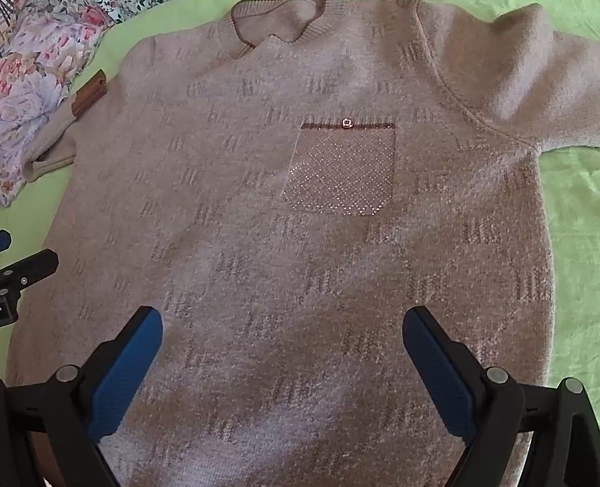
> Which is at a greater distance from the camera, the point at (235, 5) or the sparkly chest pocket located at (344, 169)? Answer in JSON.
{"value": "point at (235, 5)"}
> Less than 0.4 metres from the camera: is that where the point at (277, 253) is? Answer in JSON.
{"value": true}
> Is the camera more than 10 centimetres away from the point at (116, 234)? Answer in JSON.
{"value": true}
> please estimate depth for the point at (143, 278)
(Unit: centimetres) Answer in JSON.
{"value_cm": 19.8}
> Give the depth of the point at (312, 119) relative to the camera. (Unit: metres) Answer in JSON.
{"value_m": 0.223}
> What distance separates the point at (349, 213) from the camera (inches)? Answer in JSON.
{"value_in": 7.1}
